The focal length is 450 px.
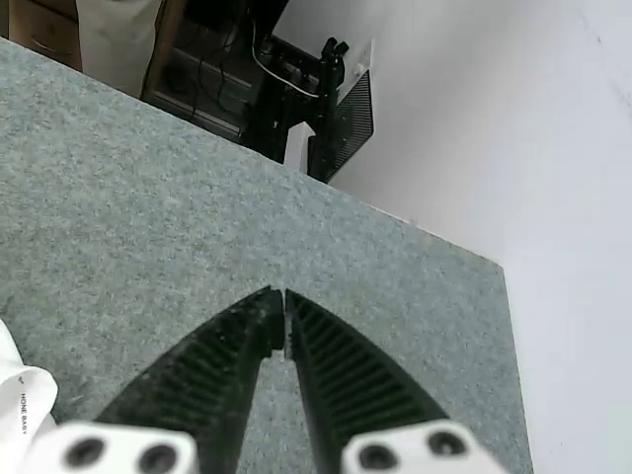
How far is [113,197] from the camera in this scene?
0.426m

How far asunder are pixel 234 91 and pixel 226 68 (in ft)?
0.284

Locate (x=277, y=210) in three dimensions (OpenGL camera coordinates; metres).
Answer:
(-0.036, 0.021, -0.502)

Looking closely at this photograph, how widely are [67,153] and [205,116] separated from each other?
86.2 cm

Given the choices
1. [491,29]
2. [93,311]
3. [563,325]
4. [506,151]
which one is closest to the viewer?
[93,311]

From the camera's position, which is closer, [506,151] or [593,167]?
[593,167]

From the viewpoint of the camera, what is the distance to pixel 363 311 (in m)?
0.491

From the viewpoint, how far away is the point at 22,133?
41.8 centimetres

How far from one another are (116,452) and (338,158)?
116.5 cm

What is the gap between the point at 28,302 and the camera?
35.7 cm

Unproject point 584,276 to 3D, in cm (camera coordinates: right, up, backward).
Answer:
(30.6, -5.3, -50.4)

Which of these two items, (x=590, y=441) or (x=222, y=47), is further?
(x=222, y=47)

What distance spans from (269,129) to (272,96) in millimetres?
134

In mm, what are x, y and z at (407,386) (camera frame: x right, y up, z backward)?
(20, -32, -91)

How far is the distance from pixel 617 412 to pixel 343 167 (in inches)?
32.85

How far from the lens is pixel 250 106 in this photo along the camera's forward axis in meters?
1.331

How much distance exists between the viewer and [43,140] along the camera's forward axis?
1.391 ft

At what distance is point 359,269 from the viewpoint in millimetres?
515

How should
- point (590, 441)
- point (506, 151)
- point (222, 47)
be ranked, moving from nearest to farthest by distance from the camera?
point (590, 441) → point (506, 151) → point (222, 47)

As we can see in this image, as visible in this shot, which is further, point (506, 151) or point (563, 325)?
point (506, 151)

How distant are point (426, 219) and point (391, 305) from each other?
0.316 m

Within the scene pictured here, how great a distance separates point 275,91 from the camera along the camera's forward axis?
1396 mm

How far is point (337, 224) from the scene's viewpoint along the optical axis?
1.740 ft
